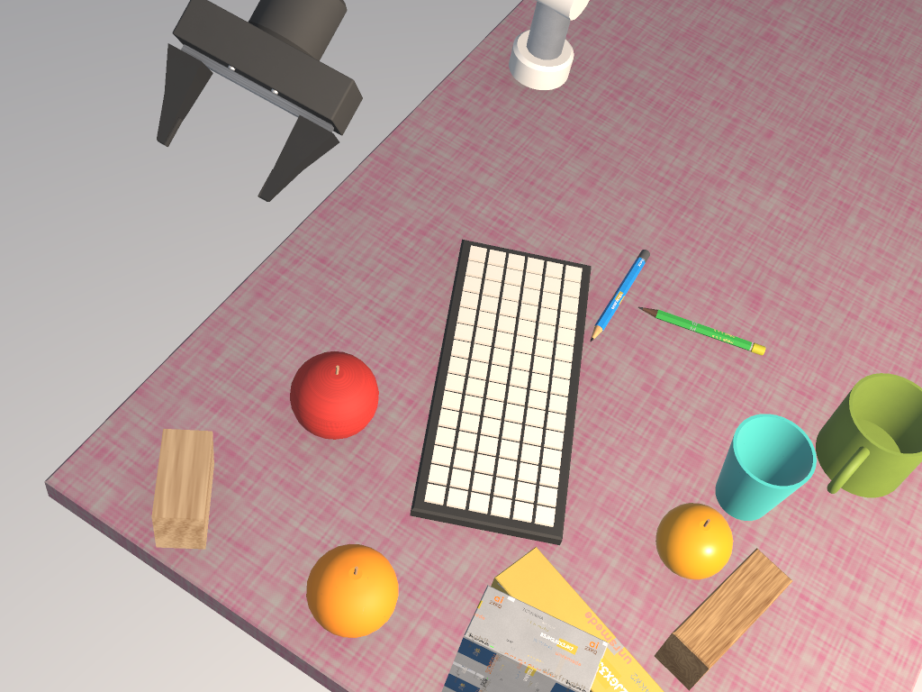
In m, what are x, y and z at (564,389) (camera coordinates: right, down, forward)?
(0.095, 0.040, 1.104)

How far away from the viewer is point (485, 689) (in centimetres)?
85.8

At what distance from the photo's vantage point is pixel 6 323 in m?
1.811

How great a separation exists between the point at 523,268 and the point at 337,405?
26.7 centimetres

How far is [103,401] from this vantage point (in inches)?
69.35

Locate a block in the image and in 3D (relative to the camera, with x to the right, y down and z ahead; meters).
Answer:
(183, 489), at (-0.218, 0.113, 0.952)

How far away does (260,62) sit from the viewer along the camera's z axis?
0.827 meters

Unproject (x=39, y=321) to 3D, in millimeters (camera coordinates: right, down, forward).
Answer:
(-632, -37, 1822)

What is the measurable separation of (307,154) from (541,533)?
385 millimetres

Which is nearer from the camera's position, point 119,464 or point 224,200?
point 119,464

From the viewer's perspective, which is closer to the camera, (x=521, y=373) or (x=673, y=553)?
(x=673, y=553)

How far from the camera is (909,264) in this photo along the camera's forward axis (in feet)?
4.187

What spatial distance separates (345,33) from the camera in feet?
7.435

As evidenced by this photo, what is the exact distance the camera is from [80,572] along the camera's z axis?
1.614 m

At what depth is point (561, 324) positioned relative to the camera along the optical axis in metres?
1.145

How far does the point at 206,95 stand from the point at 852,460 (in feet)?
4.721

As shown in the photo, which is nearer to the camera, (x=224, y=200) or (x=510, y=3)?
(x=224, y=200)

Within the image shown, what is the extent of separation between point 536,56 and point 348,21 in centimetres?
105.3
